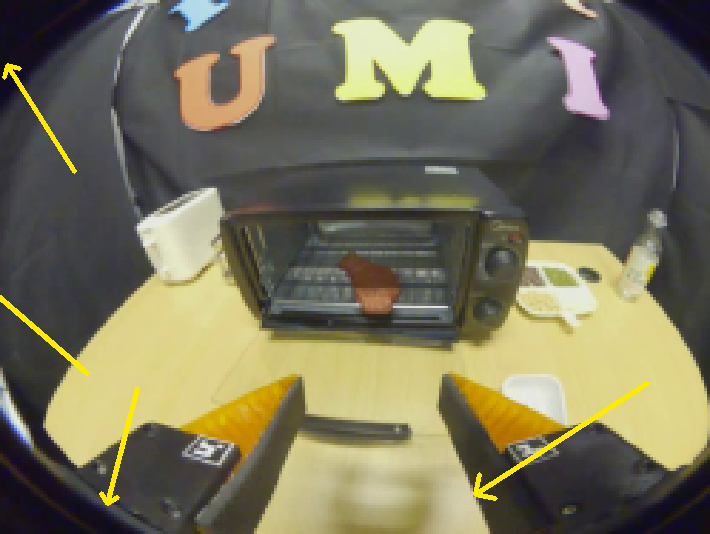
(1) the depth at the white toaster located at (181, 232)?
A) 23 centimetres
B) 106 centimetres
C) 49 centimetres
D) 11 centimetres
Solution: C
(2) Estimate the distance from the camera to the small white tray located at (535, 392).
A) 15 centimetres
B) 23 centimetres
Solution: B
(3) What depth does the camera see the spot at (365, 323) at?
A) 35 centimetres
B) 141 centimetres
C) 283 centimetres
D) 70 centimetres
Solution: A
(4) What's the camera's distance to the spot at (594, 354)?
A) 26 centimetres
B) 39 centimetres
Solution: A
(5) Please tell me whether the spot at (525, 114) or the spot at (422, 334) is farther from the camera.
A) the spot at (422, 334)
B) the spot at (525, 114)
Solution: B
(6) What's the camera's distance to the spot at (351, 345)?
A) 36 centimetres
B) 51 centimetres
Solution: A
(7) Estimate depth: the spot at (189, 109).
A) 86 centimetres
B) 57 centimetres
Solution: B
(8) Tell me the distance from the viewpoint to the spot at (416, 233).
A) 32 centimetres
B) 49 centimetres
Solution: B
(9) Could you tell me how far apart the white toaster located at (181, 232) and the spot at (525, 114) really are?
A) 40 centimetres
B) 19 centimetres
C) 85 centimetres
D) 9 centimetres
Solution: C
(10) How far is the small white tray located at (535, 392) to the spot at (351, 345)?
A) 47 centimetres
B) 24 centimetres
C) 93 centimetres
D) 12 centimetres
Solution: B
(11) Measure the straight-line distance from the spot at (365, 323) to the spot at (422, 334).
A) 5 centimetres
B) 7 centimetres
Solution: B
